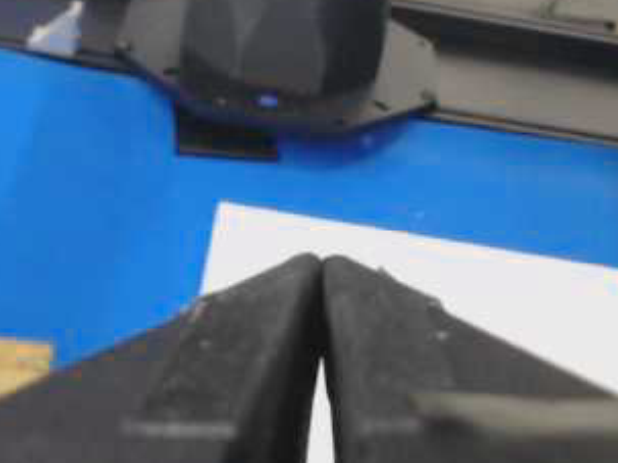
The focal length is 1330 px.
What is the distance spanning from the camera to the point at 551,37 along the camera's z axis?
2.992 feet

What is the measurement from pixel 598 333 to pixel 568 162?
0.538 feet

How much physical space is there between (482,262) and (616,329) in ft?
0.263

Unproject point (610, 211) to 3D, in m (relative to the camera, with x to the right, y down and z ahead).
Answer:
(0.176, -0.012, 0.769)

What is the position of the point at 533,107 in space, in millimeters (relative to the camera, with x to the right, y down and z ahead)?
(144, -80, 847)

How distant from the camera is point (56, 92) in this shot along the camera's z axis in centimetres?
76.1

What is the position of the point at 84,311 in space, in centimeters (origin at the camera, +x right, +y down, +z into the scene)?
(-9.9, 3.5, 59.0)

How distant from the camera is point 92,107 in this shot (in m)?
0.753

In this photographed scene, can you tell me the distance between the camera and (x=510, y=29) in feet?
2.989

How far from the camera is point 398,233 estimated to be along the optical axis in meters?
0.705

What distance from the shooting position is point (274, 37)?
696 mm

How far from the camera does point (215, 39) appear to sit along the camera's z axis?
2.341ft

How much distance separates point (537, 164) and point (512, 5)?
0.364 metres

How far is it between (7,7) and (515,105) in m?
0.328

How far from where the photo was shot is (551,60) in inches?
35.99

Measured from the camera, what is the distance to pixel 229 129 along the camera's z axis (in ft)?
2.417
